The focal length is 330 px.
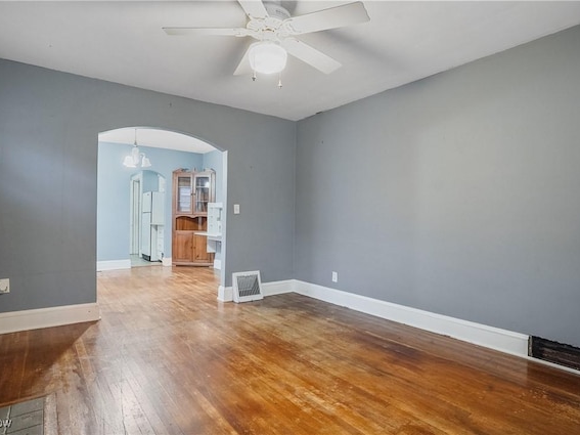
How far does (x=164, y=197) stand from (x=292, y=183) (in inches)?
155

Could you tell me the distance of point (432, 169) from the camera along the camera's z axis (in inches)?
137

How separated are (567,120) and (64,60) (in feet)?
14.6

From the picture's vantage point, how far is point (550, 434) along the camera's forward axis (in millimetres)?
1844

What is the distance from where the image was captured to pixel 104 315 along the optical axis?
3744mm

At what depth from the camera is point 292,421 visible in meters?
1.89

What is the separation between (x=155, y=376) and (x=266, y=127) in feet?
11.9

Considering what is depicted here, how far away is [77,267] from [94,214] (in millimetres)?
597

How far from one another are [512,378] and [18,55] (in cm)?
503

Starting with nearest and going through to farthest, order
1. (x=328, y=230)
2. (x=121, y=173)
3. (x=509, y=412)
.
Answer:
(x=509, y=412)
(x=328, y=230)
(x=121, y=173)

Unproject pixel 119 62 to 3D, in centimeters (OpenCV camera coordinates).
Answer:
(-167, -151, 321)

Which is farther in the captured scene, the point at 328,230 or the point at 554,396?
the point at 328,230

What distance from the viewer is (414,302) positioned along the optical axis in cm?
360

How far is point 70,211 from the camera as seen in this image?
3.48 metres

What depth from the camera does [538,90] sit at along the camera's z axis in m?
2.78

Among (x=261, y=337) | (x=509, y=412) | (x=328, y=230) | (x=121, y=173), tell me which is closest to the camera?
(x=509, y=412)

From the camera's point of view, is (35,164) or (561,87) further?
(35,164)

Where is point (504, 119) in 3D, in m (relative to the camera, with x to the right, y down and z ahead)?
(1.88, -0.86, 2.96)

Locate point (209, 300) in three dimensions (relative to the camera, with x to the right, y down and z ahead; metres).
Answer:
(-1.11, 1.14, 4.53)

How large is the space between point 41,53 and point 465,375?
14.9 feet

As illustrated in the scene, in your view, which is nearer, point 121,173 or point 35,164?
point 35,164

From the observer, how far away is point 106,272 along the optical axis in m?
6.41

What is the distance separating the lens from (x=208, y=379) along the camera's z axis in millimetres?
2362
